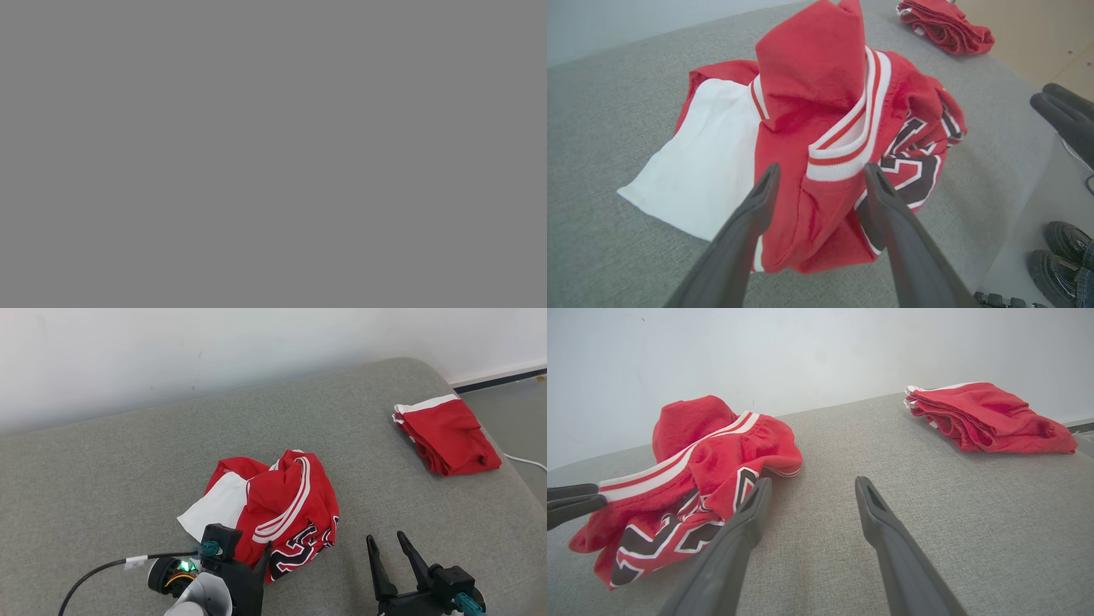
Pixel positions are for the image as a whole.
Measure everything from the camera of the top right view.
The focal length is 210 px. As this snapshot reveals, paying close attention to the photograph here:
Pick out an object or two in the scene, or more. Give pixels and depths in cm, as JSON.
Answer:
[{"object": "garment", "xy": [812, 86], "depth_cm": 12.6}]

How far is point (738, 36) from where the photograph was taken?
0.276m

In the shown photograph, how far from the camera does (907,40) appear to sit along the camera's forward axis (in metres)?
0.334

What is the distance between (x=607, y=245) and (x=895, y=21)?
1.589ft

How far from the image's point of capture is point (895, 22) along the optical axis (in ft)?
1.190

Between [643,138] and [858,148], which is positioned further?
[643,138]

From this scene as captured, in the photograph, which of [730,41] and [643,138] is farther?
[730,41]

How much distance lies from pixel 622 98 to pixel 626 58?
3.08 inches

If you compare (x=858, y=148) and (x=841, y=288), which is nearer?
(x=858, y=148)

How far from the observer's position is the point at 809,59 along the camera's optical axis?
0.121m

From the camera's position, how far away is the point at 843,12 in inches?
4.38

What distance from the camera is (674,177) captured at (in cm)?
16.0

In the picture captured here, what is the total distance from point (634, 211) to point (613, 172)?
1.58 inches

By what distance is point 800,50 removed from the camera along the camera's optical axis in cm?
12.0

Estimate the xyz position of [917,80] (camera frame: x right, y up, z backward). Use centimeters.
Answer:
(6.6, 5.6, -13.8)

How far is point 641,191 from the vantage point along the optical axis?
15.1 centimetres

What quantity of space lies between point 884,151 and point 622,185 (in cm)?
19.5

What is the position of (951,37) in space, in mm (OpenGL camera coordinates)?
(210, 198, -318)
